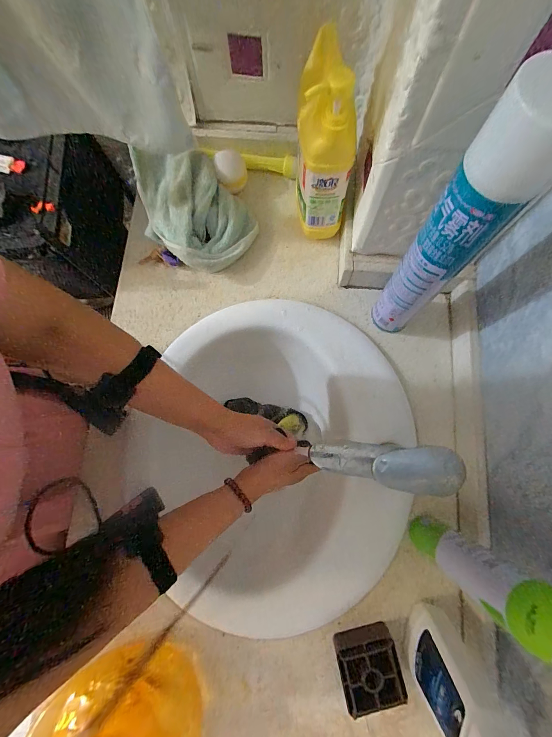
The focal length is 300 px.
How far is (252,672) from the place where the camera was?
406 mm

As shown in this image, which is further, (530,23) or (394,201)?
(394,201)

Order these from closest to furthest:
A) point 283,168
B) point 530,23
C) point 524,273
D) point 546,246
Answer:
1. point 530,23
2. point 546,246
3. point 524,273
4. point 283,168

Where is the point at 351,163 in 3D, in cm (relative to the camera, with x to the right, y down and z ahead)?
(10.0, -26.4, 38.6)

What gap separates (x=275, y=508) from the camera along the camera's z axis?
503 mm

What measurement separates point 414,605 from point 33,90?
0.832 meters

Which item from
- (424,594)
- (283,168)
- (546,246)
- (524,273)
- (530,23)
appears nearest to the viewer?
(530,23)

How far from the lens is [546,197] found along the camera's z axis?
0.332 meters

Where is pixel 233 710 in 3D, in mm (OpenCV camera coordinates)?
(-55, 468, 401)

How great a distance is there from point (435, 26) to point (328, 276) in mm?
326

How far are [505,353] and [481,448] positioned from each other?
13.8cm

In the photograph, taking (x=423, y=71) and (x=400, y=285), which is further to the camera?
(x=400, y=285)

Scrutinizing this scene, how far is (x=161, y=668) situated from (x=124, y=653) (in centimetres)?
5.2

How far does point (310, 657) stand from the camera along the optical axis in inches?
15.85

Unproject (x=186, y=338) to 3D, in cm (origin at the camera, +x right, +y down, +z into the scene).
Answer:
(-14.5, -4.9, 51.0)

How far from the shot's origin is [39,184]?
1.730 feet

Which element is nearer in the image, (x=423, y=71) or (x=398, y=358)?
(x=423, y=71)

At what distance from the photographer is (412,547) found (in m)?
0.426

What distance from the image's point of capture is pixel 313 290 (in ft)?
1.711

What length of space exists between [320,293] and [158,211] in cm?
30.6

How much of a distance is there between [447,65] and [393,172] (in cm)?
9.9

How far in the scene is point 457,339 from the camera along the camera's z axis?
47.1cm

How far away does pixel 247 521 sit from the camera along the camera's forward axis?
0.496 meters
